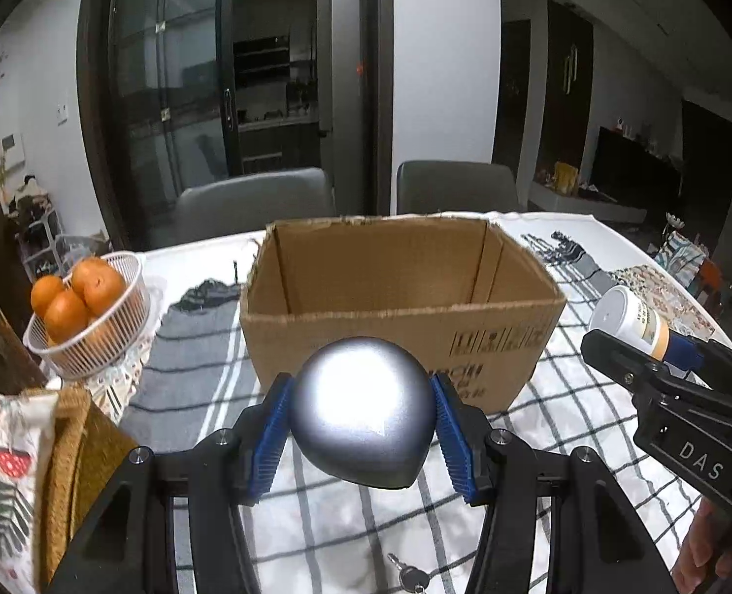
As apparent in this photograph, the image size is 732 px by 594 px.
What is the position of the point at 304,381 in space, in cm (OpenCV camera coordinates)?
(-2.1, 2.9, 10.2)

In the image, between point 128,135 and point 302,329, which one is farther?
point 128,135

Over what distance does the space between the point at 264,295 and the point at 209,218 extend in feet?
1.56

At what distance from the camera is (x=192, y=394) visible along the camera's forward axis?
11.38 inches

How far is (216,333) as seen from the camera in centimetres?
36.8

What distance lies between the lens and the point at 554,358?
0.33 m

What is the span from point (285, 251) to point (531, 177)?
2.95m

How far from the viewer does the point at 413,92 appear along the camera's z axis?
3.848 feet

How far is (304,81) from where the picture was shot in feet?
8.99

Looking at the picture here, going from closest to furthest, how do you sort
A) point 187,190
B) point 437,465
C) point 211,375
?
point 437,465, point 211,375, point 187,190

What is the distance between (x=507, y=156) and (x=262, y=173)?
297.2cm

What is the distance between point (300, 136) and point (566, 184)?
2669mm

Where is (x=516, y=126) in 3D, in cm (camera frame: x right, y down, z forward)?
(153.1, -173.0, 243.8)

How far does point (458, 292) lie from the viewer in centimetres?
35.0

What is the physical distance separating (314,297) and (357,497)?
0.21 m

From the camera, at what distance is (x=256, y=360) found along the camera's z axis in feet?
0.62

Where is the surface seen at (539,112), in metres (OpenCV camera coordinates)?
(1.607, -1.712, 2.074)

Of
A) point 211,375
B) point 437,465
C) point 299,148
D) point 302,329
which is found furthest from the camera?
point 299,148

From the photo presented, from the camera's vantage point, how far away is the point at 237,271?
0.49 m

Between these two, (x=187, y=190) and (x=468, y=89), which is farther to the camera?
(x=468, y=89)

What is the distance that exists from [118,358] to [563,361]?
2.008 feet

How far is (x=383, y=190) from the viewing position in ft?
4.80

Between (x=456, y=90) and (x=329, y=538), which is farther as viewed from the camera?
(x=456, y=90)
